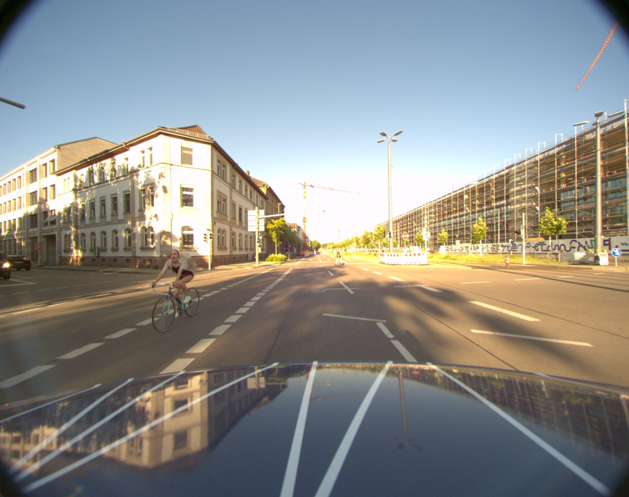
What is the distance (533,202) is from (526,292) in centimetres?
5558

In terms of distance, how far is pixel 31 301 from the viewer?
24.7 feet

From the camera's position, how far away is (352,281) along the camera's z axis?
1112 centimetres

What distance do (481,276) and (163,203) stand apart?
24.0 m

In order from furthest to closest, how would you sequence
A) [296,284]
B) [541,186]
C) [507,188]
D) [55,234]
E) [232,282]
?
[507,188] → [541,186] → [55,234] → [232,282] → [296,284]

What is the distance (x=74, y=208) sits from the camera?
2748cm

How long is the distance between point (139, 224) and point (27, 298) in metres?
15.1

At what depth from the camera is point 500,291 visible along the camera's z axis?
785 centimetres

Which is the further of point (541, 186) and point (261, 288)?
point (541, 186)

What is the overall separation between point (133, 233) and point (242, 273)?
13.5 meters

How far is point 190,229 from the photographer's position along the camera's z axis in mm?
20581

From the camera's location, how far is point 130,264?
72.4 ft

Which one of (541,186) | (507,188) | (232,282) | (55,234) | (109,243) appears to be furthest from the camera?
(507,188)

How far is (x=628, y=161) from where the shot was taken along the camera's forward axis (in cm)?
3584

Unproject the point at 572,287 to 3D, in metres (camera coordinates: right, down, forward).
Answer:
(9.73, 1.37, 8.36)

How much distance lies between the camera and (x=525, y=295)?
7.33 metres

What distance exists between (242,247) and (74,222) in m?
20.3

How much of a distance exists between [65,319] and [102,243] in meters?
26.6

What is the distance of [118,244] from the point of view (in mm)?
23261

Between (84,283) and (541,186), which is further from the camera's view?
(541,186)

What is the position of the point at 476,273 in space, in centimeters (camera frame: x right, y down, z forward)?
(973, 135, 1338)

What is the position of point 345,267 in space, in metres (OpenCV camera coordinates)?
(2.72, 1.48, 20.36)

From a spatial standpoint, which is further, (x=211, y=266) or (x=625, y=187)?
(x=625, y=187)
